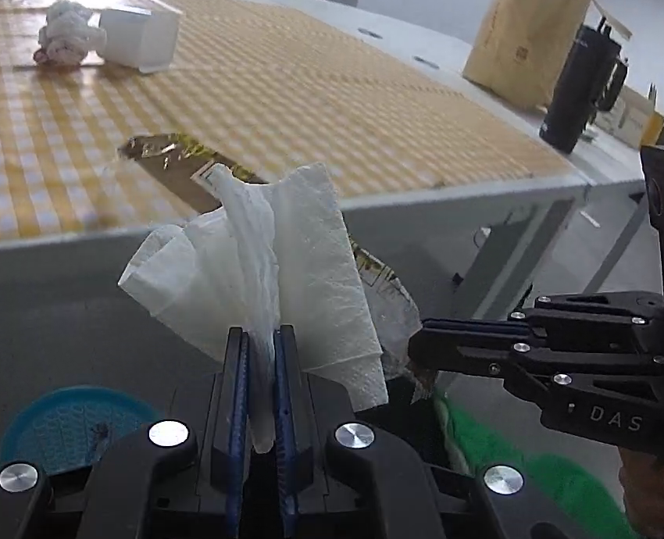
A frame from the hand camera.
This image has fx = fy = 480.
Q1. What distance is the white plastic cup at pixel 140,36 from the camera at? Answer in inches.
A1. The white plastic cup at pixel 140,36 sits about 14.7 in away.

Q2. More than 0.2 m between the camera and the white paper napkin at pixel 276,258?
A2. no

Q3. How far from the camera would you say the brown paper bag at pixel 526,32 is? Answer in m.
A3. Estimated at 0.844 m.

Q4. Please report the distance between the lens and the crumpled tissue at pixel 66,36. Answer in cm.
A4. That's 33.2 cm.

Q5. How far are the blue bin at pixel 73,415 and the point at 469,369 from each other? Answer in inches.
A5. Just about 26.9 in.

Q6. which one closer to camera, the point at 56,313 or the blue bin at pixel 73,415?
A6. That's the blue bin at pixel 73,415.

